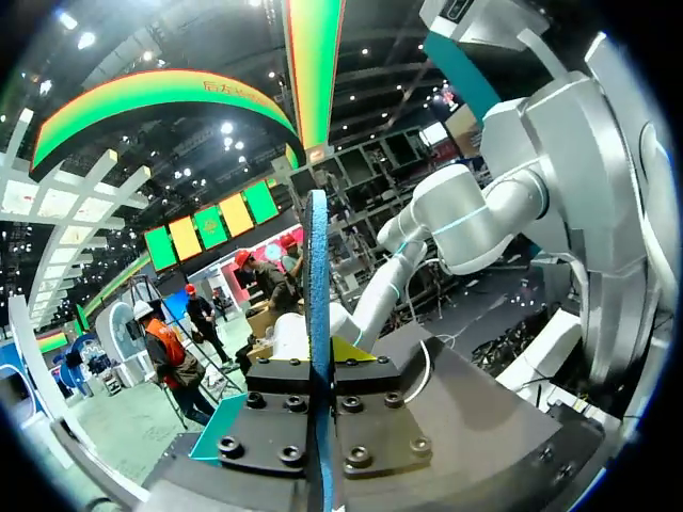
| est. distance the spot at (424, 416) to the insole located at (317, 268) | 0.61 metres. |
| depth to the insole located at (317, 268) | 0.09 metres. |
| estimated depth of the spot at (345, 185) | 2.35 metres. |
